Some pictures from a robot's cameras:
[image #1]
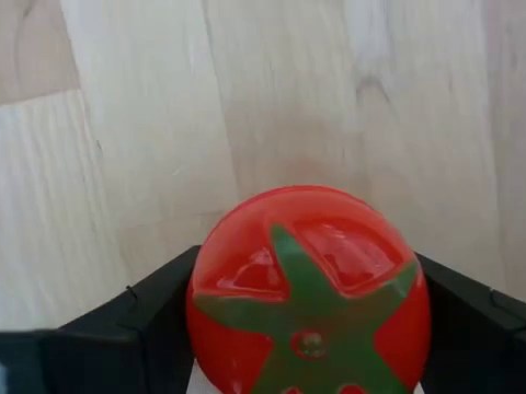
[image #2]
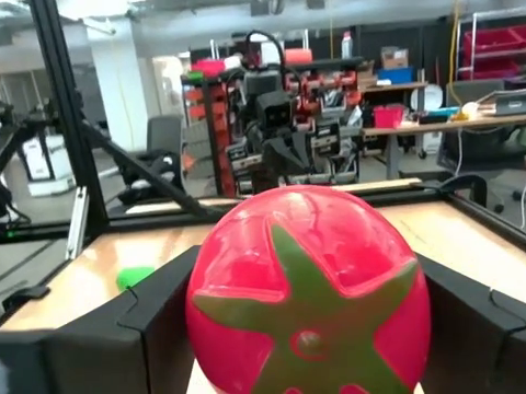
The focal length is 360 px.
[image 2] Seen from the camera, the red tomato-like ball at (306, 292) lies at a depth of 0.065 m.
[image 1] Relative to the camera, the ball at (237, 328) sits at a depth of 0.068 m.
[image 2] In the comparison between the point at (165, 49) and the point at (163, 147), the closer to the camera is the point at (163, 147).
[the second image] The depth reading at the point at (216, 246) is 0.075 m.
